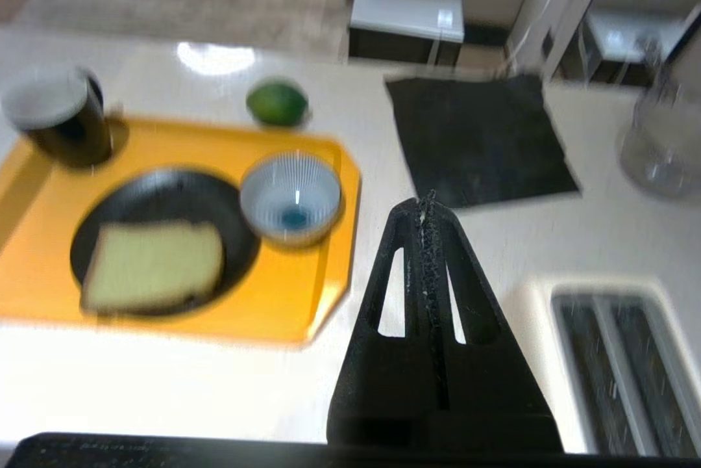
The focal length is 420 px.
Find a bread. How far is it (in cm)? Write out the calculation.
Position in the image: (158, 259)
Edge pixels: (89, 269), (223, 263)
Size in pixels = √((223 - 89)² + (269 - 263)²) = 134 px
Physical size ≈ 13.6 cm
Depth = focal length × physical size / size in pixels = 420 × 13.6 / 134 = 42.6 cm
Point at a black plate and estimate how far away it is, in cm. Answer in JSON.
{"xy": [172, 194], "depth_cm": 51.4}
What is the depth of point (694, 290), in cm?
53.9
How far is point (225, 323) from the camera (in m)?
0.45
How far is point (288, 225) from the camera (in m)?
0.51
